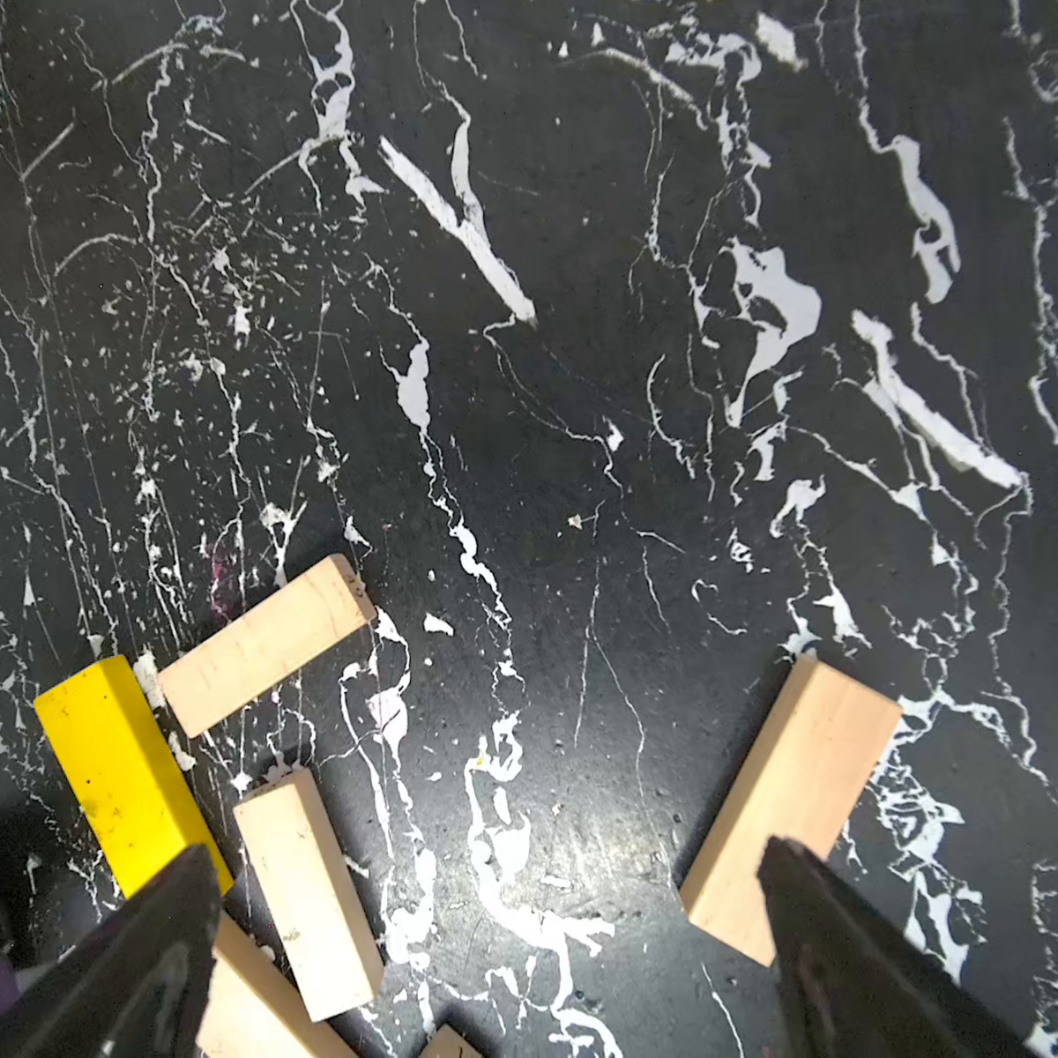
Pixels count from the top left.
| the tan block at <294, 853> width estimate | 1.1 inches |
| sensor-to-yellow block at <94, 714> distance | 8.3 inches |
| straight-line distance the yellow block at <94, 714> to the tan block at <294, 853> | 3.3 inches |
